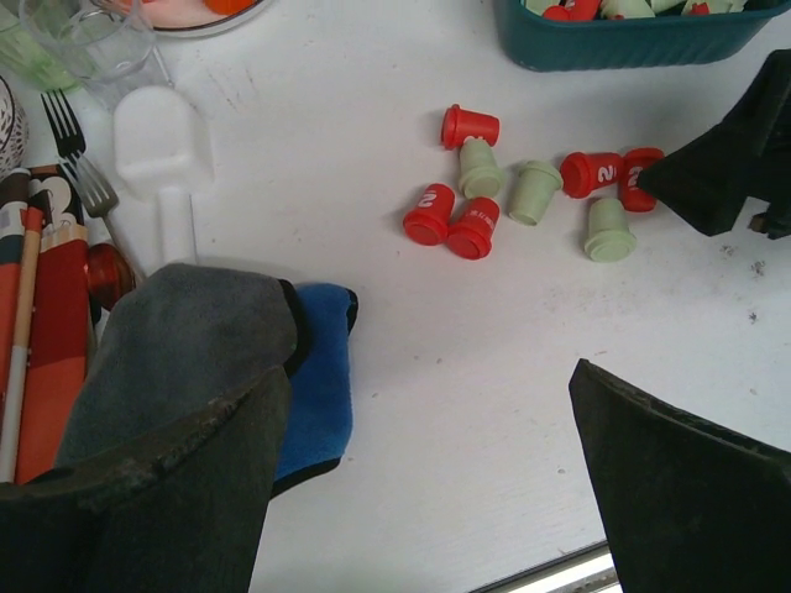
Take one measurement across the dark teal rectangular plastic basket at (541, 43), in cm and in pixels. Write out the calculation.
Physical size ≈ 20.8 cm
Edges: (499, 35), (754, 35)
Apparent size = 754 - 499 = 255 px
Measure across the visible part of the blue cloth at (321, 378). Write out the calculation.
Physical size ≈ 13.3 cm
Edges: (310, 477), (333, 286)
Apparent size = √((333 - 310)² + (477 - 286)²) = 192 px
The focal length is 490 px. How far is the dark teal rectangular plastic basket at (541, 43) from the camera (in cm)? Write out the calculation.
Depth = focal length × physical size / apparent size = 490 × 20.8 / 255 = 40.0 cm
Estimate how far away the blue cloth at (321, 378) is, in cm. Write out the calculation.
Depth = focal length × physical size / apparent size = 490 × 13.3 / 192 = 33.9 cm
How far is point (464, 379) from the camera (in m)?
0.360
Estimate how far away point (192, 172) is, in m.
0.386
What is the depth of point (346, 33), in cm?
45.5
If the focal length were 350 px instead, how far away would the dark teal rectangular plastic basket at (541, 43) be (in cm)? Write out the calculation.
Depth = focal length × physical size / apparent size = 350 × 20.8 / 255 = 28.5 cm
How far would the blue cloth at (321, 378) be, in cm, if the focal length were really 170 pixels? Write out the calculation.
Depth = focal length × physical size / apparent size = 170 × 13.3 / 192 = 11.8 cm
